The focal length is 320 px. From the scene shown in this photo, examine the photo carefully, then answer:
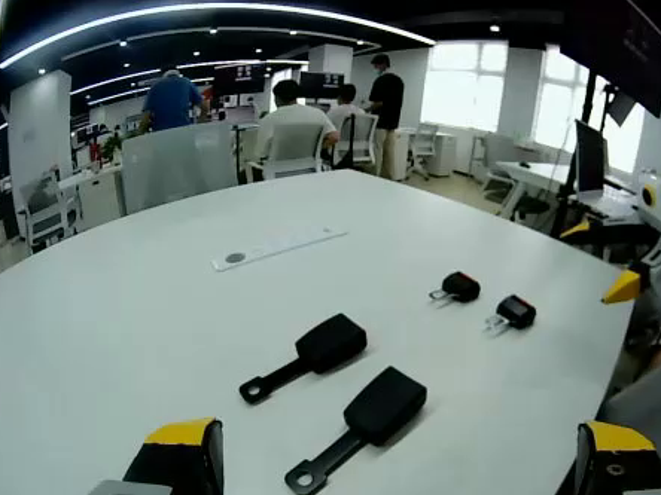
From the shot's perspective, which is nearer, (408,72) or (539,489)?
(539,489)

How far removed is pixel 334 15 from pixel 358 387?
5.17 m

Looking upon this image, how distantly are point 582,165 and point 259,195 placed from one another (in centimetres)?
101.7

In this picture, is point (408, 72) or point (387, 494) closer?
point (387, 494)

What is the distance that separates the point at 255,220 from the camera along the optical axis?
0.80 meters

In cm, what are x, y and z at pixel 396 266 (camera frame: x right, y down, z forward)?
(11.8, 3.5, 55.2)

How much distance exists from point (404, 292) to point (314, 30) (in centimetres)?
560.4

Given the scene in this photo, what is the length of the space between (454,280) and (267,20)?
5.50 metres

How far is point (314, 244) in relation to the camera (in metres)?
0.65

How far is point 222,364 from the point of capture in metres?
0.35

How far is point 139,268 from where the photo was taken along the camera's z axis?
59.9 centimetres

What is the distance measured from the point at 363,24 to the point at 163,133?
14.849 ft

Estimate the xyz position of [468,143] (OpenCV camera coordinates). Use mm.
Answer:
(1909, -1550, 4055)

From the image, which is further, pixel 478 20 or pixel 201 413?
pixel 478 20

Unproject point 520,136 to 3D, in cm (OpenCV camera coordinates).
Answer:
(238.6, -153.9, 339.4)

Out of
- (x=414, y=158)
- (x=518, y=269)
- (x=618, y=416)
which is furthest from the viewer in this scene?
(x=414, y=158)

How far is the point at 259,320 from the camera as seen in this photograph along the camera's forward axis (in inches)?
16.88

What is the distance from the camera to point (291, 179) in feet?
4.02

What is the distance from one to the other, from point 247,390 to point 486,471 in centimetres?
25.2

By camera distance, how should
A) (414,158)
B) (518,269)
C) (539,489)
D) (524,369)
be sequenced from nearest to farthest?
(539,489), (524,369), (518,269), (414,158)

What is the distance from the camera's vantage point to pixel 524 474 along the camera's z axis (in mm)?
186

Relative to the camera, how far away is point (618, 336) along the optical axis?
320 mm

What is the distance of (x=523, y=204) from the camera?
2.04 meters
